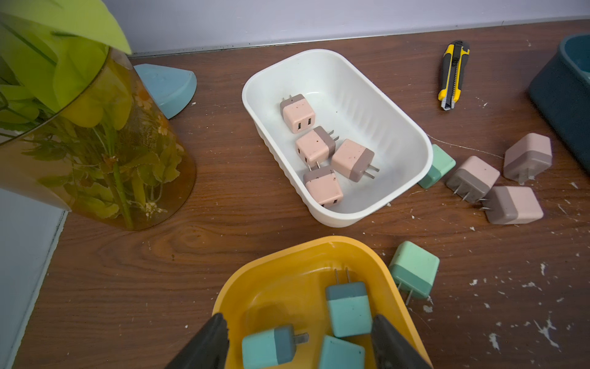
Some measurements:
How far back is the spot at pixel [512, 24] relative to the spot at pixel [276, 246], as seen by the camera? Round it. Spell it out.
Nineteen centimetres.
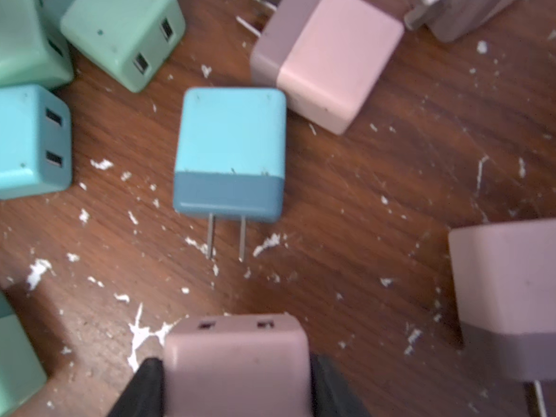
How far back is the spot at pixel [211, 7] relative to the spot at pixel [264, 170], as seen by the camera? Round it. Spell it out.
Four centimetres.
